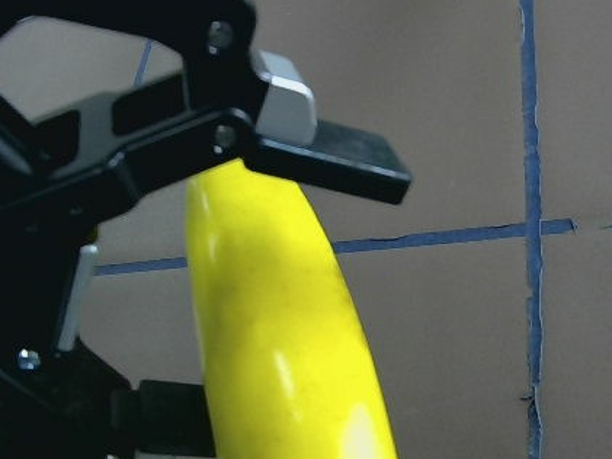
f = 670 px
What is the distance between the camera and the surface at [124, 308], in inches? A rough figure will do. Looks like 22 in.
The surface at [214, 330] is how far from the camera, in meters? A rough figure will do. 0.15 m from the camera.
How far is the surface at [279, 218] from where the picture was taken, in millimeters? Around 159 mm.
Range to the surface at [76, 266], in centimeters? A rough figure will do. Approximately 13 cm.
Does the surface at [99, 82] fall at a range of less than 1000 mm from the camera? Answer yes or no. yes
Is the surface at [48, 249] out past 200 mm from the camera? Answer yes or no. no
